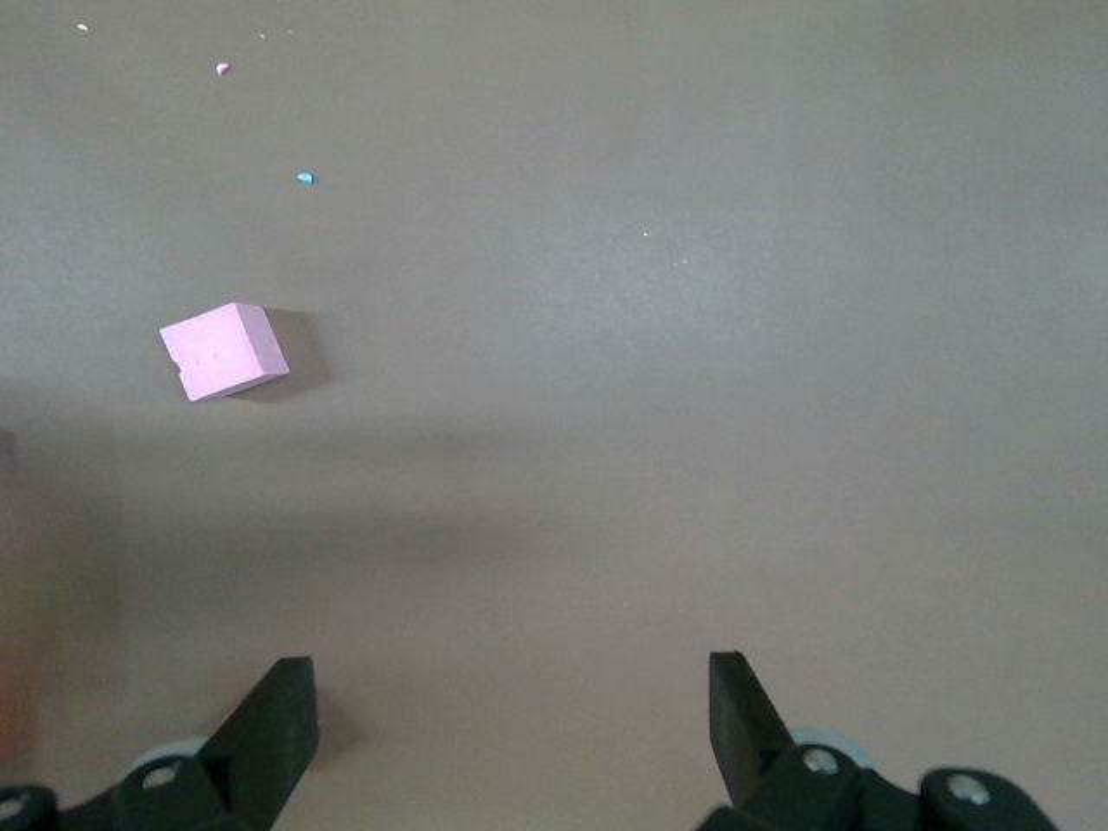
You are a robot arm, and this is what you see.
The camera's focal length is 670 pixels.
the pink block at (225, 350) measured width - 7 cm
camera range to the pink block at (225, 350) - 51 cm
